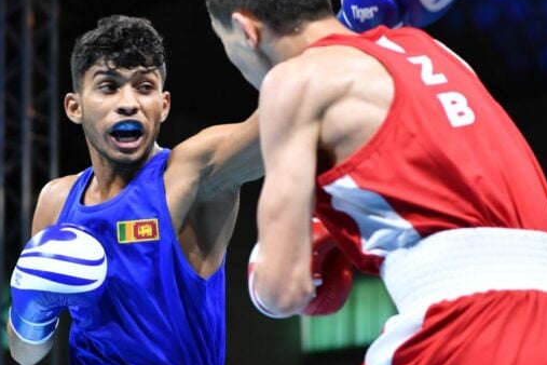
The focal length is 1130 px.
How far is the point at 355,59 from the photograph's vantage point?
1794 mm

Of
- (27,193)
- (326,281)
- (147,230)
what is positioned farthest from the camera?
(27,193)

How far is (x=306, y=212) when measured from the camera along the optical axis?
173cm

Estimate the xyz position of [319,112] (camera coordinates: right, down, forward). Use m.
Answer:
(0.07, -0.11, 1.75)

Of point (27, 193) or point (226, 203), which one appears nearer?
point (226, 203)

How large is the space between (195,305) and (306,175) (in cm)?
108

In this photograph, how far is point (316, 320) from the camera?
32.0 ft

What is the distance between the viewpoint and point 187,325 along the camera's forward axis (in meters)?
2.71

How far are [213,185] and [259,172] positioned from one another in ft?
0.40

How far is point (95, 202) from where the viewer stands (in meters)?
2.86

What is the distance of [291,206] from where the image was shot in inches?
67.7

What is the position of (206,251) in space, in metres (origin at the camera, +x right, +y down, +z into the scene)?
(-0.16, 0.17, 2.79)

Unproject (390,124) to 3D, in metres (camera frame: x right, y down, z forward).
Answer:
(0.18, -0.09, 1.75)

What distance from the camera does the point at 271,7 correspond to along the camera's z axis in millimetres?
1859

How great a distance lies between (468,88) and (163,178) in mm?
1105

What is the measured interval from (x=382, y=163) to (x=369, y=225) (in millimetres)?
108

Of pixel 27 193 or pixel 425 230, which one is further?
pixel 27 193

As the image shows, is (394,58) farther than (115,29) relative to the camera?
No

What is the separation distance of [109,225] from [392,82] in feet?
3.76

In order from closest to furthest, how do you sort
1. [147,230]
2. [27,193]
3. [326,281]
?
[326,281] → [147,230] → [27,193]

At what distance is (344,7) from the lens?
215 cm

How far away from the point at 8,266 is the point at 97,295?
23.2 ft

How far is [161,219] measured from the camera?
2713mm
